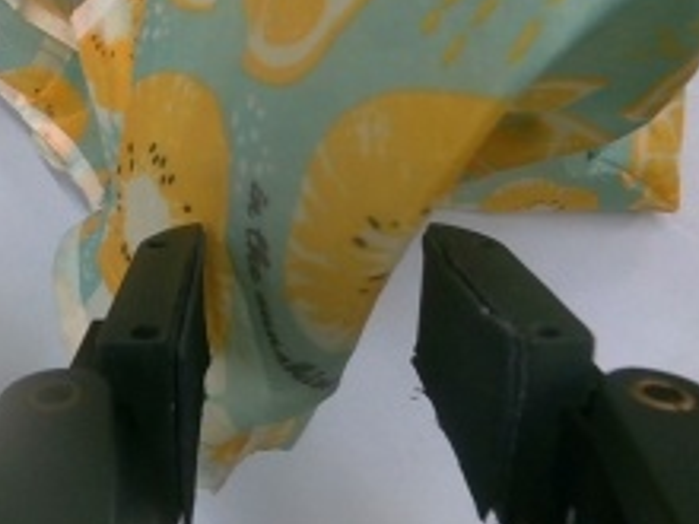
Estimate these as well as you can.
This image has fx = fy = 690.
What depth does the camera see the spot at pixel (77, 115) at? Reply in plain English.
The spot at pixel (77, 115) sits about 265 millimeters away.
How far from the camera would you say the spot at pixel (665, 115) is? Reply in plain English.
292 millimeters from the camera.
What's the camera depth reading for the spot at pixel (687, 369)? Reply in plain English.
It's 309 millimeters away.
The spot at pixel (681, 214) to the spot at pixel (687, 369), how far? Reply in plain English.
Approximately 65 millimeters.
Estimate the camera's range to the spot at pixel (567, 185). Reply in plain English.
It's roughly 292 millimeters from the lens.
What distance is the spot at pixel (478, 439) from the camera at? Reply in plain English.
It's about 86 millimeters away.
